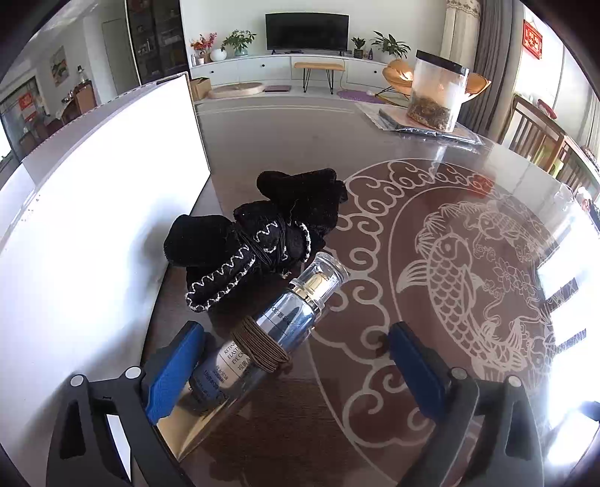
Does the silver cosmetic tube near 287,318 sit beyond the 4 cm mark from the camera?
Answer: Yes.
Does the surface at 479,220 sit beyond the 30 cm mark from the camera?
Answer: No.
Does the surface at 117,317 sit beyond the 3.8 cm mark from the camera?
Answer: Yes.
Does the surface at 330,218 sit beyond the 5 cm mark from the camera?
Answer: Yes.
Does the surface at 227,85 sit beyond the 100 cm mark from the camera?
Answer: Yes.
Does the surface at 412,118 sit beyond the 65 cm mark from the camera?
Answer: No.
